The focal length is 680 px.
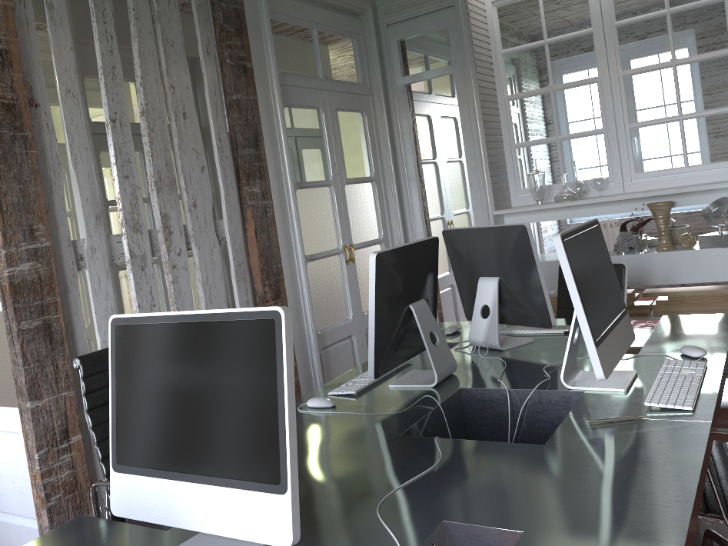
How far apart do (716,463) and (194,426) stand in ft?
5.29

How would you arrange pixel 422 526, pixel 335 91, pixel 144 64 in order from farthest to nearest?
pixel 335 91
pixel 144 64
pixel 422 526

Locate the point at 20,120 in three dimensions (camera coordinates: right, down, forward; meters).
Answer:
(-1.20, -0.53, 2.33)

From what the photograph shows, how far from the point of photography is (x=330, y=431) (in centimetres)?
202

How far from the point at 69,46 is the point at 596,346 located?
2.18m

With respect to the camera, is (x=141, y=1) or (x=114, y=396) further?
(x=141, y=1)

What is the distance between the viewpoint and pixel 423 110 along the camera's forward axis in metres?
5.19

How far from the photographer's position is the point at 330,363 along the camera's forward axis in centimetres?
393

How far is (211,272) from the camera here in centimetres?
315

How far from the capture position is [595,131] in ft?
14.1

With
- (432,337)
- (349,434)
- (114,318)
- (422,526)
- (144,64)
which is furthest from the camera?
(144,64)

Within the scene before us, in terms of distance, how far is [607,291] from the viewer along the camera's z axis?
7.02ft

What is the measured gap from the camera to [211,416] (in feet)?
4.30

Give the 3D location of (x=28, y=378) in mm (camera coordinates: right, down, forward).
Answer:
(-1137, 357, 2313)

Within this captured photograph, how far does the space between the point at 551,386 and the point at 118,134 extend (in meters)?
1.92

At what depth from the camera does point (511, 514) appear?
137 cm

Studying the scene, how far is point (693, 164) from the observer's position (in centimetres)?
408

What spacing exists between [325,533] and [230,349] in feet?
1.42

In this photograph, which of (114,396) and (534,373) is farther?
(534,373)

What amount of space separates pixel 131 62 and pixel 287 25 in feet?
4.96

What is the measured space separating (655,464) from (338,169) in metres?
2.92

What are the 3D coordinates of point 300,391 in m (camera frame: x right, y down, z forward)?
(-0.33, 0.62, 3.59)

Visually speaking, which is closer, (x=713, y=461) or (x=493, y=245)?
(x=713, y=461)
